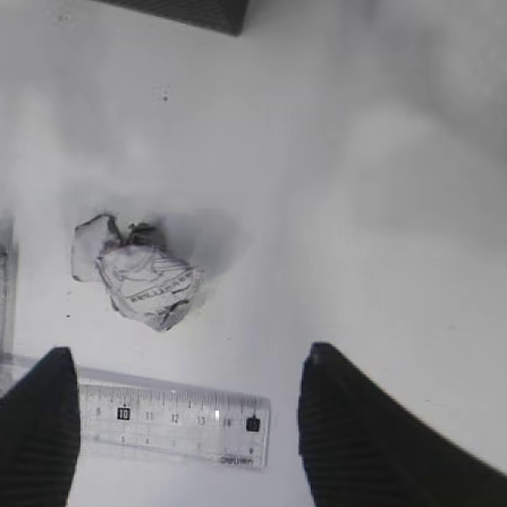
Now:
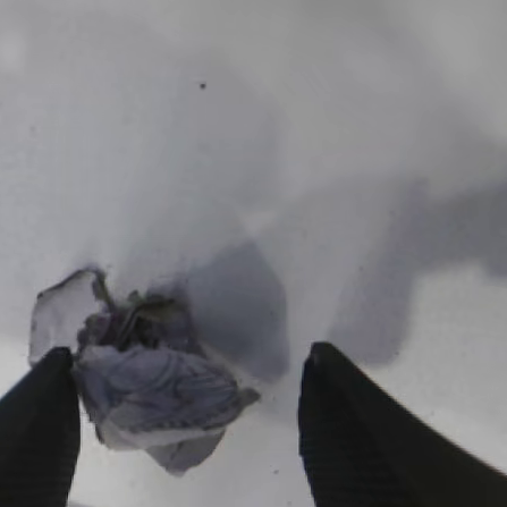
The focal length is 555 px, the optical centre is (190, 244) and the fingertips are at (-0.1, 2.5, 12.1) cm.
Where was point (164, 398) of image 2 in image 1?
[147, 273]
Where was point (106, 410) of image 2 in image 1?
[115, 286]
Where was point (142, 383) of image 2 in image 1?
[134, 265]
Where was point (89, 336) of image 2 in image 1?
[105, 249]
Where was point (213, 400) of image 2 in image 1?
[175, 273]
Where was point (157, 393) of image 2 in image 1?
[143, 270]
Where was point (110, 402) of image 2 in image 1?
[117, 279]
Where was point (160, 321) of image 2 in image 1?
[148, 237]
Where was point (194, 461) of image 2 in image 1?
[172, 323]
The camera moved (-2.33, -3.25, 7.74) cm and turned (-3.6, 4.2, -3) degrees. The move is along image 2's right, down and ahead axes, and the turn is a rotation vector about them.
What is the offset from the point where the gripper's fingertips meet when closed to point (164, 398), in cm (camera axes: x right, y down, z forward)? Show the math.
In image 1: (147, 273)
Lens distortion: small
With the camera's turn undone = (147, 273) rotated by (3.6, -4.2, 3) degrees = (105, 235)
Shift in y = 235 − 398 = -163 px
Pixels from centre = 235 − 244 = -9 px
Depth = (focal length × move down − pixels from centre × move ahead) / shift = (555 × (-3.25) − (-9) × 7.74) / (-163) = (-1803.75 − (-69.66)) / (-163) = -1734.09 / (-163) = 10.6 cm
Right of the camera = (x − centre x) × depth / focal length = (164 − 190) × 10.6 / 555 = -0.5 cm
Down from the camera = (y − centre y) × depth / focal length = (398 − 244) × 10.6 / 555 = 2.9 cm
Offset = (right, down, depth) − fingertips = (-0.5, 2.9, 10.6) − (-0.1, 2.5, 12.1) = (-0.4, 0.4, -1.5) cm
Would closing now pinch that exact spot? yes
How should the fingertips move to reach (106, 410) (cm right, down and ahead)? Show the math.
In image 1: (115, 286)
Lens distortion: small
With the camera's turn undone = (115, 286) rotated by (3.6, -4.2, 3) degrees = (72, 246)
Shift in y = 246 − 410 = -164 px
Pixels from centre = 246 − 244 = 2 px
Depth = (focal length × move down − pixels from centre × move ahead) / shift = (555 × (-3.25) − 2 × 7.74) / (-164) = (-1803.75 − 15.48) / (-164) = -1819.23 / (-164) = 11.1 cm
Right of the camera = (x − centre x) × depth / focal length = (106 − 190) × 11.1 / 555 = -1.7 cm
Down from the camera = (y − centre y) × depth / focal length = (410 − 244) × 11.1 / 555 = 3.3 cm
Offset = (right, down, depth) − fingertips = (-1.7, 3.3, 11.1) − (-0.1, 2.5, 12.1) = (-1.6, 0.8, -1.0) cm
Would closing now pinch that exact spot? yes
